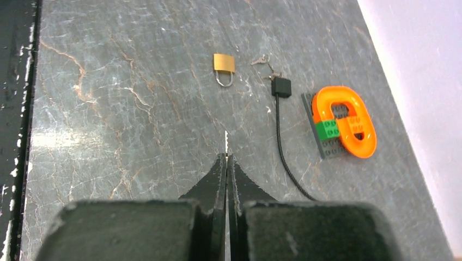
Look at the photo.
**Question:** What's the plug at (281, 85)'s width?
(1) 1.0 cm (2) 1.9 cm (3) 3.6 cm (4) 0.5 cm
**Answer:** 3

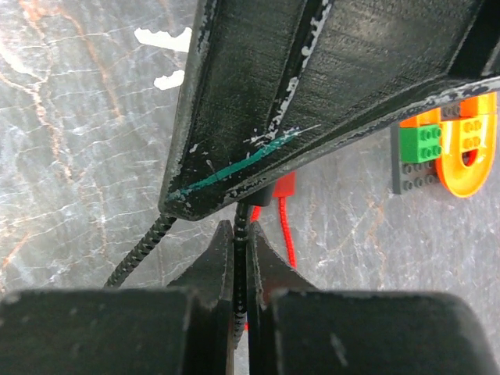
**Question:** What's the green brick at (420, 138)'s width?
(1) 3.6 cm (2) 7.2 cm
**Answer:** 1

